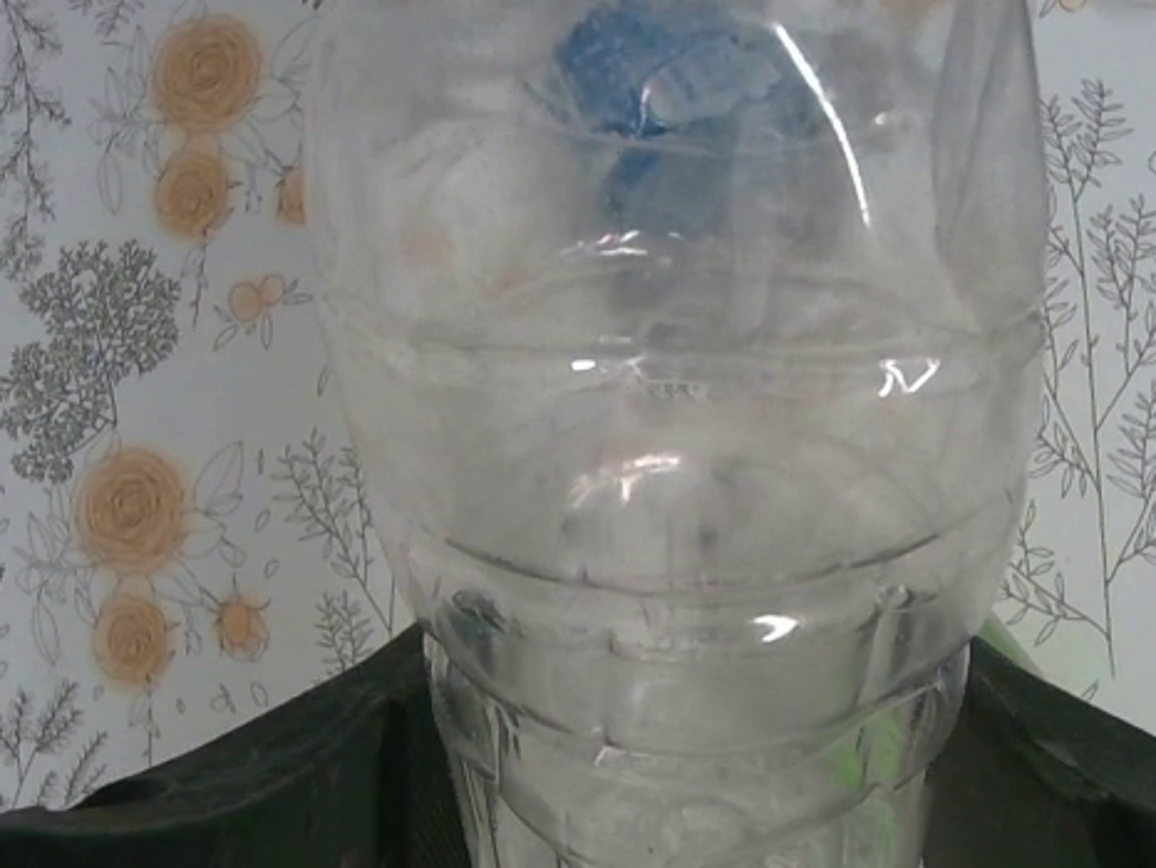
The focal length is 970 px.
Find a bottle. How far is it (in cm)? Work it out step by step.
Pixel: (680, 179)
Opposite edges: (370, 488), (1023, 488)
Apparent size = 1023 - 370 = 653 px
Physical size ≈ 19.5 cm
Distance = focal length * physical size / apparent size = 970 * 19.5 / 653 = 29.0 cm
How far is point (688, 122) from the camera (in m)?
0.284
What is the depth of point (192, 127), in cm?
32.1
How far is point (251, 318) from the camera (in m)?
0.313
